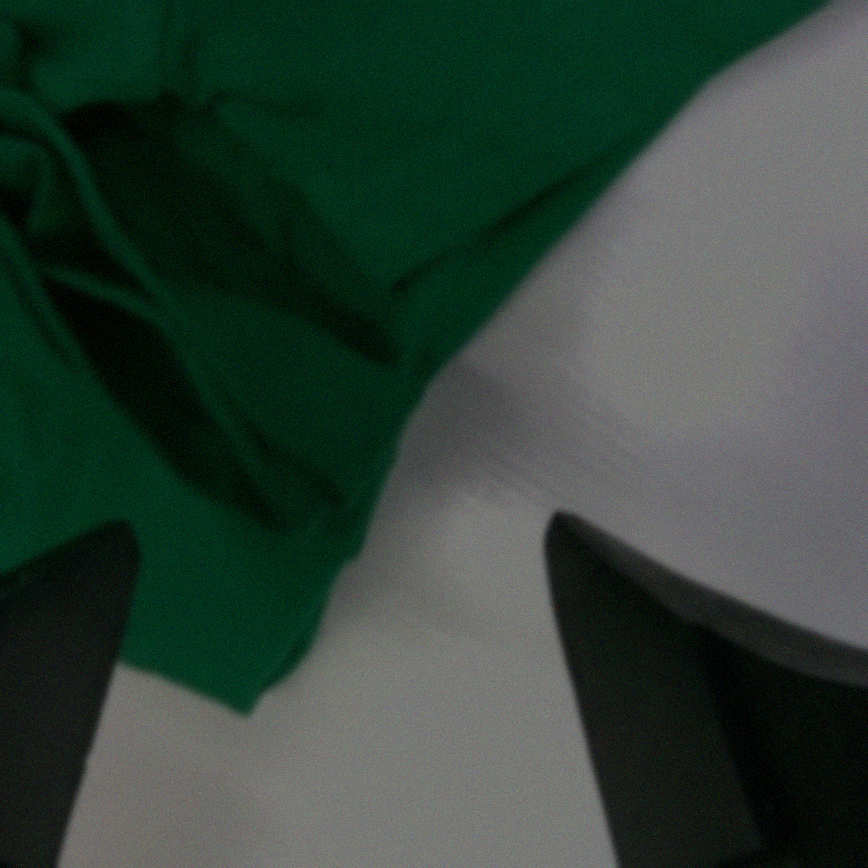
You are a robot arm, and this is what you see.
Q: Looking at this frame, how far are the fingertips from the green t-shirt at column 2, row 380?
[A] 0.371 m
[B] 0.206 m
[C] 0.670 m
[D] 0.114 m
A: D
